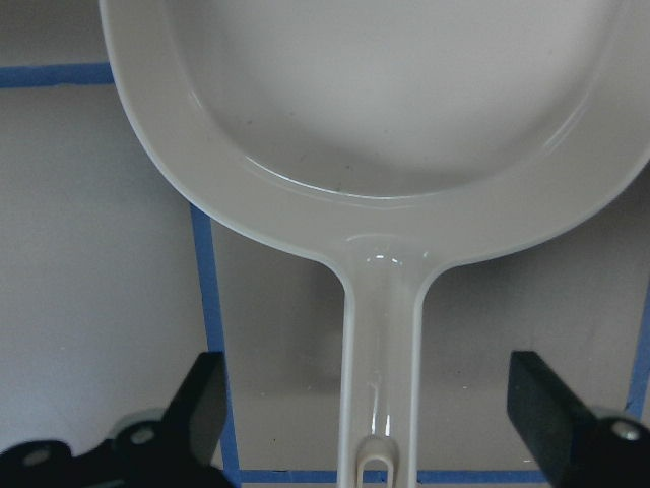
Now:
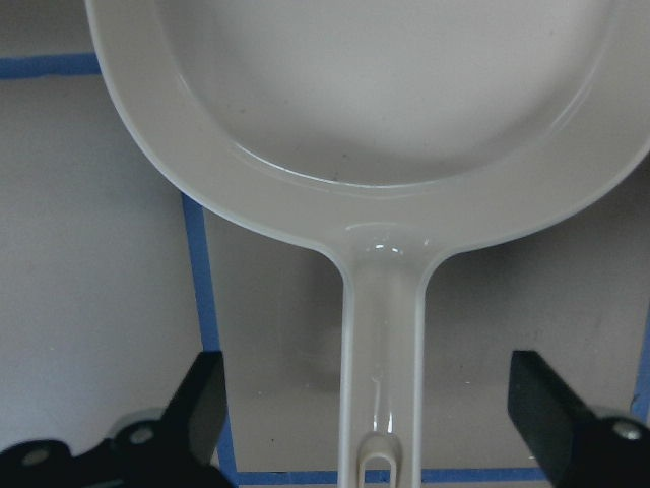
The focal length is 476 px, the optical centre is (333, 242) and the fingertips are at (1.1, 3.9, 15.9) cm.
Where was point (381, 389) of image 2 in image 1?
[380, 394]
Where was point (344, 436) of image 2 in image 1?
[344, 439]
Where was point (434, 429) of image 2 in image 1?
[431, 431]
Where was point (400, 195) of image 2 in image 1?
[401, 206]
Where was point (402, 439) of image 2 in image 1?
[399, 442]
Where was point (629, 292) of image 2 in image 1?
[623, 302]
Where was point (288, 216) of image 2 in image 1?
[293, 226]
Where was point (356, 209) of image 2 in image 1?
[358, 221]
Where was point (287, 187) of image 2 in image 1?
[292, 197]
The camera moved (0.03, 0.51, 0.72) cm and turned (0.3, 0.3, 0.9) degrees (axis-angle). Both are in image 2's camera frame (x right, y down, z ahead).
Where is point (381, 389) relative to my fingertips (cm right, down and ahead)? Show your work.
In image 1: (380, 394)
Lens distortion: small
Without the rotation = (380, 394) rotated by (-0.3, -0.3, -0.9) degrees = (380, 396)
Parallax in y = 396 - 389 = 7 px, too small to triangulate
Depth by eye ≈ 20.0 cm
Right of the camera = (x - centre x) × depth / focal length = (381 - 333) × 20.0 / 476 = 2.0 cm
Down from the camera = (y - centre y) × depth / focal length = (389 - 242) × 20.0 / 476 = 6.2 cm
Offset = (right, down, depth) - fingertips = (2.0, 6.2, 20.0) - (1.1, 3.9, 15.9) = (0.9, 2.3, 4.1) cm
Between the fingers? no
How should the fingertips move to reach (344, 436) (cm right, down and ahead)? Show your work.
In image 1: (344, 439)
Lens distortion: small
Without the rotation = (344, 439) rotated by (-0.3, -0.3, -0.9) degrees = (345, 442)
Parallax in y = 442 - 436 = 6 px, too small to triangulate
Depth by eye ≈ 20.0 cm
Right of the camera = (x - centre x) × depth / focal length = (344 - 333) × 20.0 / 476 = 0.5 cm
Down from the camera = (y - centre y) × depth / focal length = (436 - 242) × 20.0 / 476 = 8.2 cm
Offset = (right, down, depth) - fingertips = (0.5, 8.2, 20.0) - (1.1, 3.9, 15.9) = (-0.6, 4.3, 4.1) cm
Between the fingers? no
